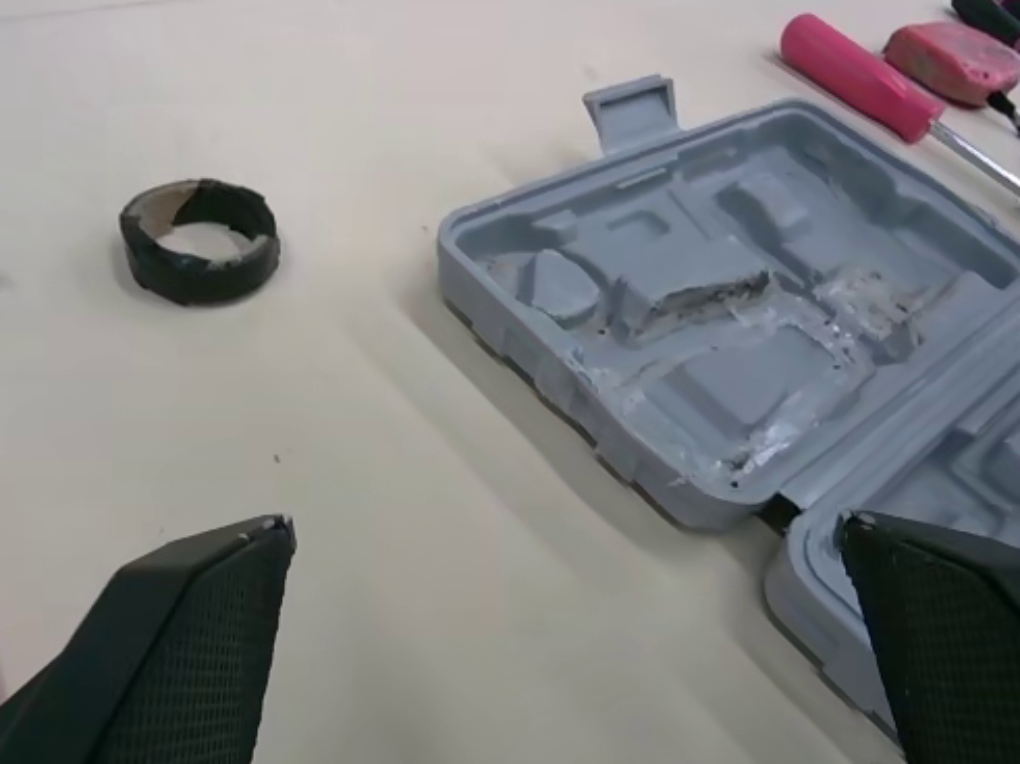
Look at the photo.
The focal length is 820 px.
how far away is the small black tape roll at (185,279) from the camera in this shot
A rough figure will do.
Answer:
about 21 cm
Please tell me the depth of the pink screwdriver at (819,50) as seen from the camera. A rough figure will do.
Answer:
about 39 cm
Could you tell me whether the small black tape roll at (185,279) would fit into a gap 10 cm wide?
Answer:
yes
